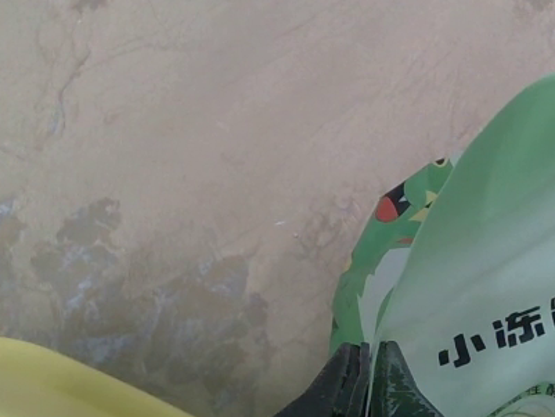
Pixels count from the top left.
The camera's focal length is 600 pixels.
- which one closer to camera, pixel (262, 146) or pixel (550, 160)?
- pixel (550, 160)
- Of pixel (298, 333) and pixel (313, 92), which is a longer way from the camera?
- pixel (313, 92)
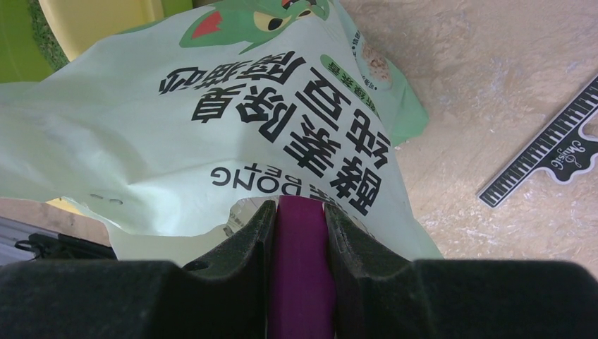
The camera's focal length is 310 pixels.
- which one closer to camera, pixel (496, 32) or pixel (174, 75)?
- pixel (174, 75)
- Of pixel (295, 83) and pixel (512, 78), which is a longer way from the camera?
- pixel (512, 78)
